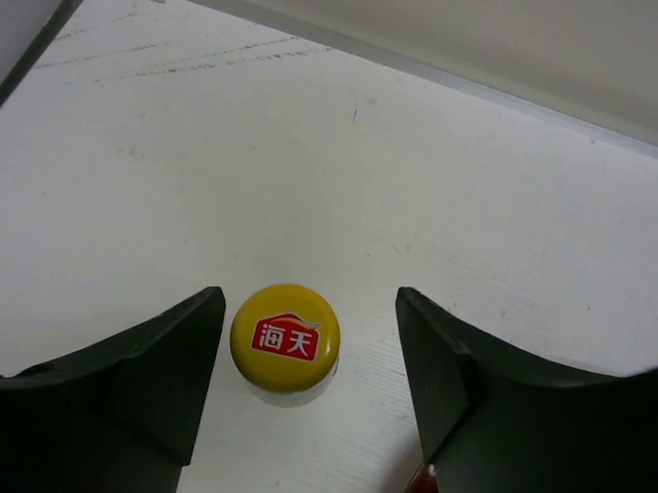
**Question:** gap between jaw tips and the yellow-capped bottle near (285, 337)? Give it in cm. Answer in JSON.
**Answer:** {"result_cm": 3.2}

